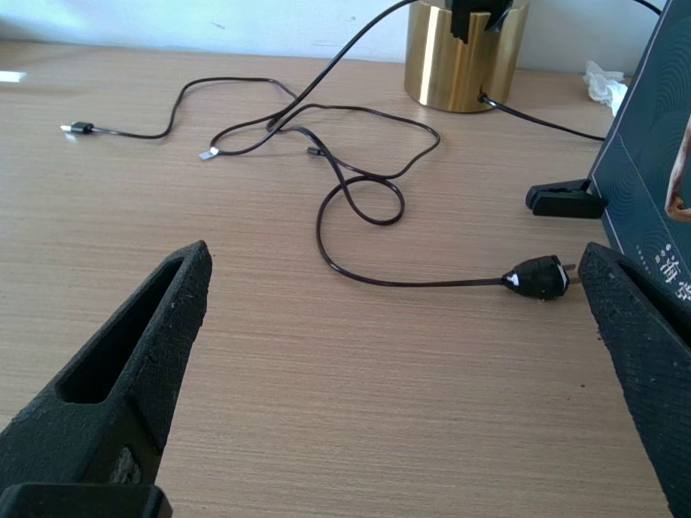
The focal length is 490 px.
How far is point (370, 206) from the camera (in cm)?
43.4
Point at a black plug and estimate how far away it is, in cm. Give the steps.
Pixel: (538, 279)
Opposite edges: (539, 257), (539, 298)
Size in pixels = 298 − 257 = 41 px
Real size ≈ 3.0 cm
Depth = focal length × real size / size in pixels = 490 × 3.0 / 41 = 35.9 cm
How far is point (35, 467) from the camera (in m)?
0.065
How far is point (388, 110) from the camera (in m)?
0.547
